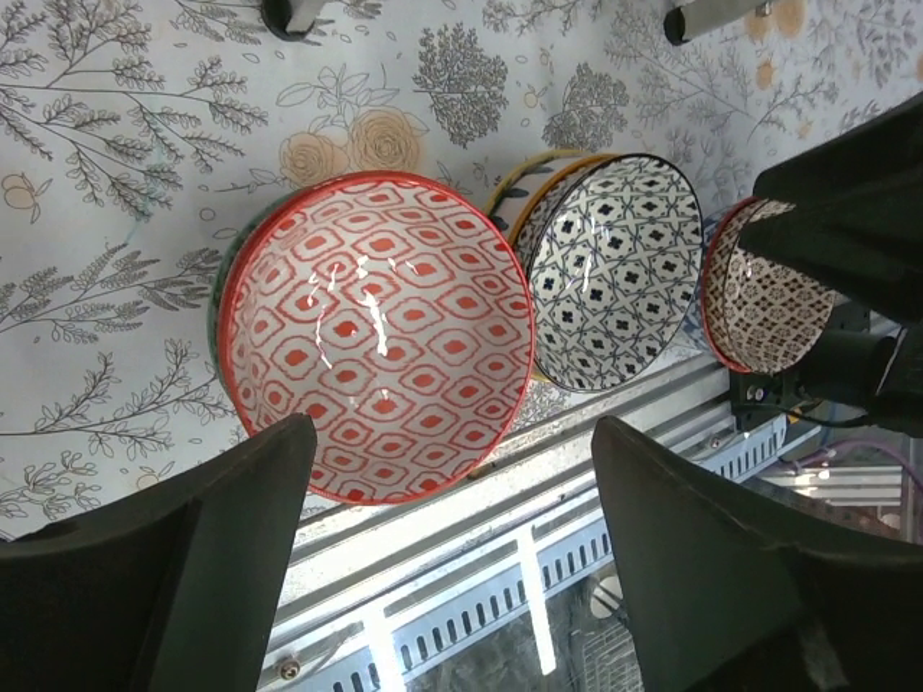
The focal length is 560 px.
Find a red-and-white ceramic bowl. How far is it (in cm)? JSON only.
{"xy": [377, 317], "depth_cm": 24.5}
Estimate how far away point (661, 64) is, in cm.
37.5
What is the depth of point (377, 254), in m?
0.234
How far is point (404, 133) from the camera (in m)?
0.296
